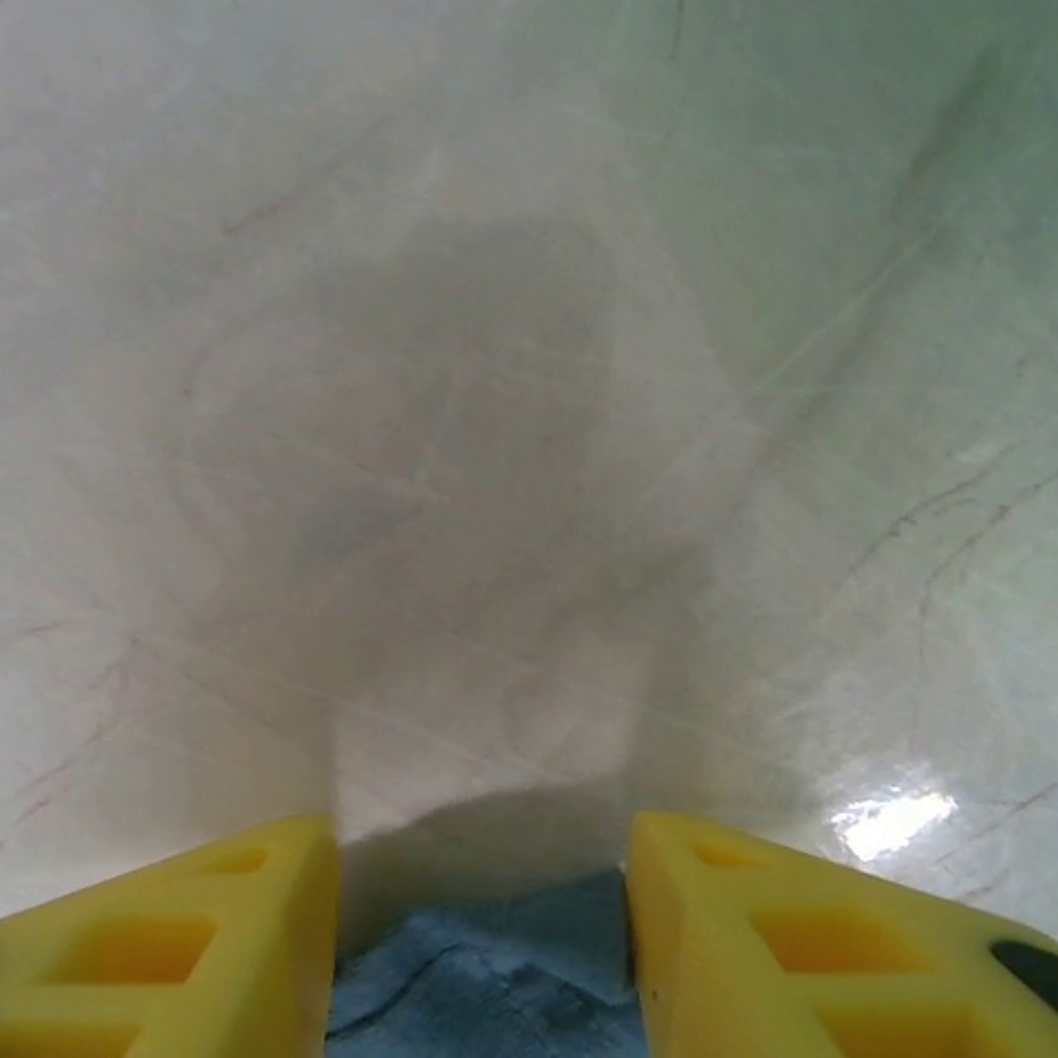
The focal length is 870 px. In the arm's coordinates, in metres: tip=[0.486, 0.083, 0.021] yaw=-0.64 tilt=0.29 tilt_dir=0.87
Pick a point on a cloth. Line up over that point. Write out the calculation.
Cloth: at (527, 975)
Spot straight below the gripper: (478, 838)
Error right in the picture ≈ 0.005 m
Error up in the picture ≈ -0.014 m
Picture right, in the arm's axes = (cos(yaw), sin(yaw)) = (cos(-0.64), sin(-0.64)) = (0.802, -0.597)
Picture up, in the arm's axes = (-sin(yaw), cos(yaw)) = (0.597, 0.802)
Move = error right * picture right + error up * picture up = 0.005 * (0.802, -0.597) + (-0.014) * (0.597, 0.802) = (-0.004, -0.014) m
Goal = tip + move = (0.486, 0.083) + (-0.004, -0.014) = (0.482, 0.069) m
Distance to move = sqrt((-0.004)^2 + (-0.014)^2) = 0.015 m
Lined up already (within 0.02 m)? 0.015 < 0.02, so yes
